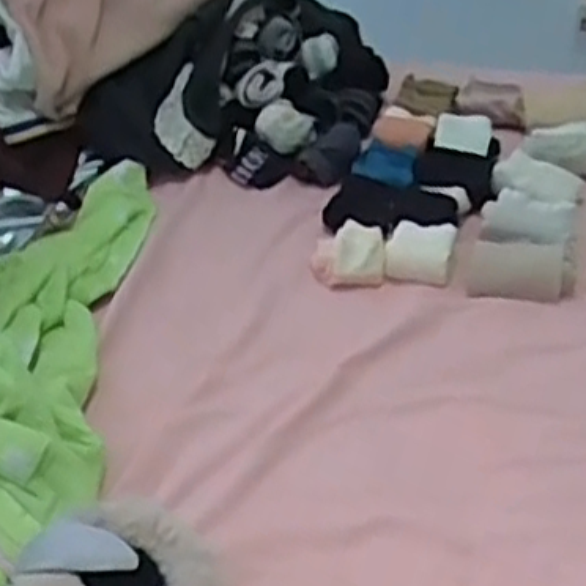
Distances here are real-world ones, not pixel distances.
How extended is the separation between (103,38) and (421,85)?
429 millimetres

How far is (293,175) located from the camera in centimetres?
121.8

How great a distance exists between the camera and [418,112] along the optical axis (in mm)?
1278

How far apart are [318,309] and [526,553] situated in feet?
1.166

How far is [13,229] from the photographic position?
3.703ft

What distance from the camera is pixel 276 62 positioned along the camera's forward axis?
4.212 ft

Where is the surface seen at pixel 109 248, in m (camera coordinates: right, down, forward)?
(-0.215, -0.053, 1.132)

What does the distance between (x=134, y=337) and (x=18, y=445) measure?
7.41 inches

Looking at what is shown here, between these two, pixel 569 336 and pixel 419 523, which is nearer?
pixel 419 523

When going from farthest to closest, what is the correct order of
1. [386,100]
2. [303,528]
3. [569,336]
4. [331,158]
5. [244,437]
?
[386,100] > [331,158] > [569,336] > [244,437] > [303,528]

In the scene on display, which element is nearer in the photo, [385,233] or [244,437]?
[244,437]

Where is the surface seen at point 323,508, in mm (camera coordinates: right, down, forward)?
(25, 177, 801)

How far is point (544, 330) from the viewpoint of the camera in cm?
97.7

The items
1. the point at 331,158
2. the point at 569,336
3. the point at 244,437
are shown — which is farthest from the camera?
the point at 331,158

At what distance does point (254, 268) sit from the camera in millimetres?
1050

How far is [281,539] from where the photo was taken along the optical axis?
0.782 metres

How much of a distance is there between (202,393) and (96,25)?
1.797 feet

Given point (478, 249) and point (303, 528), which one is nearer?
point (303, 528)

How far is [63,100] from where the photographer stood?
1.197m

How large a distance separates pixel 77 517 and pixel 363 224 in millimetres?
511

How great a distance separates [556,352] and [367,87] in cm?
51.6

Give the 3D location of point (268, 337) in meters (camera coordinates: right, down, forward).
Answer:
(-0.025, 0.046, 1.007)

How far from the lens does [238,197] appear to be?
1.200 meters
